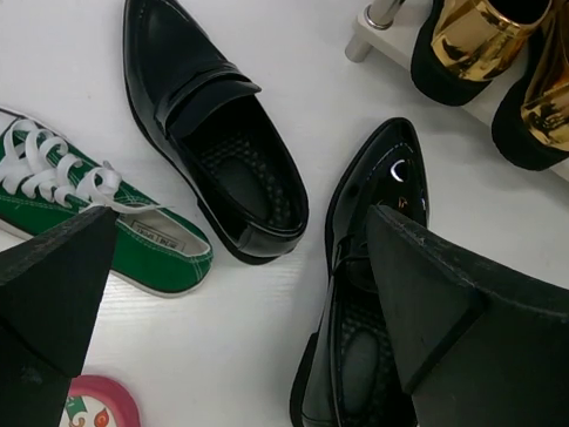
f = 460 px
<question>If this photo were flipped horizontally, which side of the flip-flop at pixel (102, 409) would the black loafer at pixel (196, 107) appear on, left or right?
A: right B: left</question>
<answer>B</answer>
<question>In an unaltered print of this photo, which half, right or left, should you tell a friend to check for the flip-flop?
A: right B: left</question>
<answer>B</answer>
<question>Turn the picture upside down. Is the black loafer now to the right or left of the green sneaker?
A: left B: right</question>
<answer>A</answer>
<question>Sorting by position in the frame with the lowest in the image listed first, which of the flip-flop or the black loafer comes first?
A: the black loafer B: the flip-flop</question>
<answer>B</answer>
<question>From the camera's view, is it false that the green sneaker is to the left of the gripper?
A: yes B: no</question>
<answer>B</answer>
